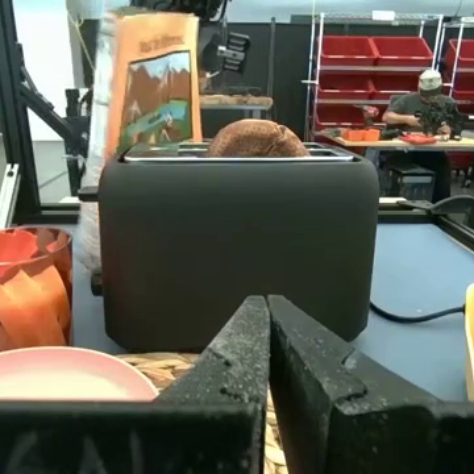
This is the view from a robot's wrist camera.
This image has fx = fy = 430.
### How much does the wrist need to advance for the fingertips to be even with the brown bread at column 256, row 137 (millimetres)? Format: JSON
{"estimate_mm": 252}

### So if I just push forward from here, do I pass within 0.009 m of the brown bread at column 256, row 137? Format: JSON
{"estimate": false}

